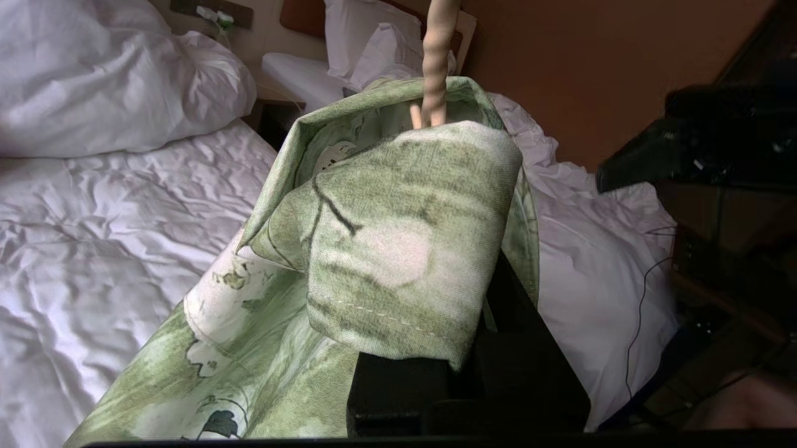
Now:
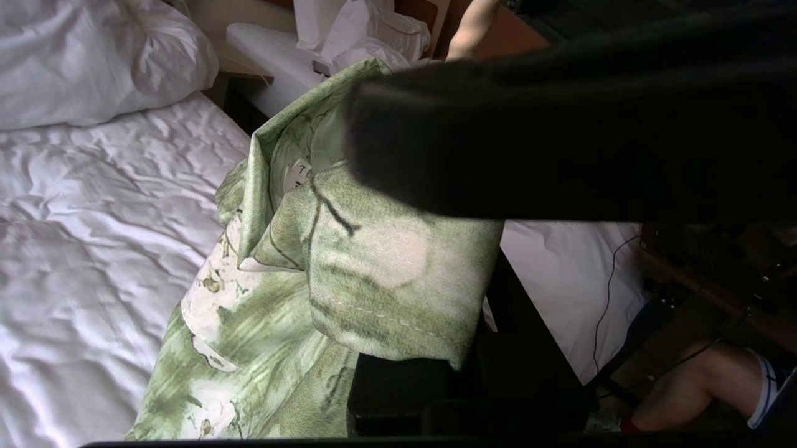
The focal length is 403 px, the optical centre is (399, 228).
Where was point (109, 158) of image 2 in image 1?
[161, 181]
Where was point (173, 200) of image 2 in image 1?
[218, 221]
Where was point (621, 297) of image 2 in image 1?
[653, 321]
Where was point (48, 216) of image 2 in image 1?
[110, 235]
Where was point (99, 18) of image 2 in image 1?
[157, 56]
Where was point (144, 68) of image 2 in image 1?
[193, 98]
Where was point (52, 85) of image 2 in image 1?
[115, 116]
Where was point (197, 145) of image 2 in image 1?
[238, 169]
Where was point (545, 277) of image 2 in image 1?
[574, 298]
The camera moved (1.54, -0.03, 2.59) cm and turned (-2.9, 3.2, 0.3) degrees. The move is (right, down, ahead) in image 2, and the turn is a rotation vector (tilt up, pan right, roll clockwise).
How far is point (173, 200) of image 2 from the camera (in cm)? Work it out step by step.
Match in image 1: (218, 221)
Lens distortion: small
Without the rotation = (218, 221) rotated by (2.9, -3.2, -0.3) degrees = (190, 201)
Shift in x = 190 - 173 = 17 px
Pixels from centre = 190 - 399 = -209 px
Depth = (focal length · move right - pixels from centre · move ahead) / shift = (403 · 1.54 - (-209) · 2.59) / 17 = (620.62 - (-541.31)) / 17 = 1161.93 / 17 = 68.3 cm
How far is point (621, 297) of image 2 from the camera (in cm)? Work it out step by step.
Match in image 1: (653, 321)
Lens distortion: small
Without the rotation = (653, 321) rotated by (2.9, -3.2, -0.3) degrees = (621, 296)
Shift in y = 296 - 297 = -1 px, too small to triangulate
Estimated depth ≈ 114.7 cm
